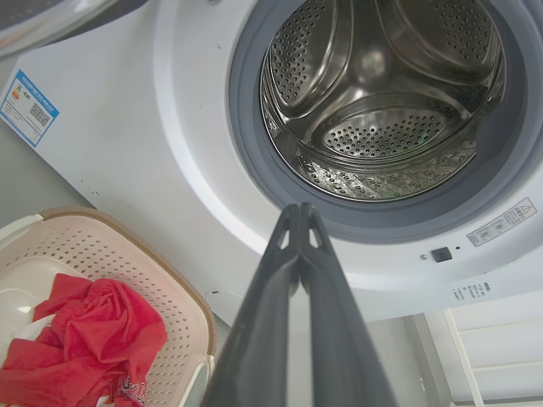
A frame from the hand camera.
How far into the scene is the spot at pixel (350, 211), counting from the camera, in m? Roughly is fine. Reply in plain English. -> From the viewpoint of this photo, the spot at pixel (350, 211) is 0.42m away.
If I drew a straight line from the basket at (171, 294) to the clothes at (86, 334), how long would it be, in m? Roughly is fine. Reply in plain English. -> A straight line from the basket at (171, 294) to the clothes at (86, 334) would be 0.12m long.
What depth does the camera see the clothes at (86, 334) at, in m? Roughly is fine. Reply in plain English. -> The camera's distance to the clothes at (86, 334) comes out to 0.34m.
